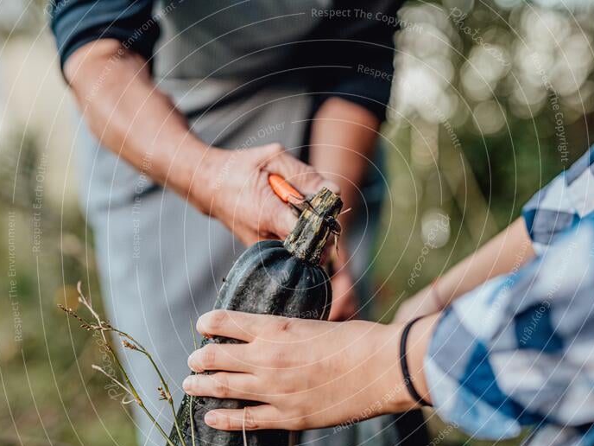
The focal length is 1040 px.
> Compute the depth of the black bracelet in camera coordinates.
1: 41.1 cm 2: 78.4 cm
2
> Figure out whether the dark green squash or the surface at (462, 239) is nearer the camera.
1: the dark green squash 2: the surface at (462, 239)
1
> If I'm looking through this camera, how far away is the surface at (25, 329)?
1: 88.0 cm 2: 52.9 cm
1
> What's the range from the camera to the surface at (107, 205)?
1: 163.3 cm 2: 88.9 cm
2
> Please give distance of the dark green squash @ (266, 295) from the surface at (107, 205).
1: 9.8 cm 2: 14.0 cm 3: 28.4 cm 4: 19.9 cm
4
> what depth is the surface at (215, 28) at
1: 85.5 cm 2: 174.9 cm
1
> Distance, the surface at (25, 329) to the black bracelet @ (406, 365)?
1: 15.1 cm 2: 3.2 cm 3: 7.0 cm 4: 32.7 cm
4
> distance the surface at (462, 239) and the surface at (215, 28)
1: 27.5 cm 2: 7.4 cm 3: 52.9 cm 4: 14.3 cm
1
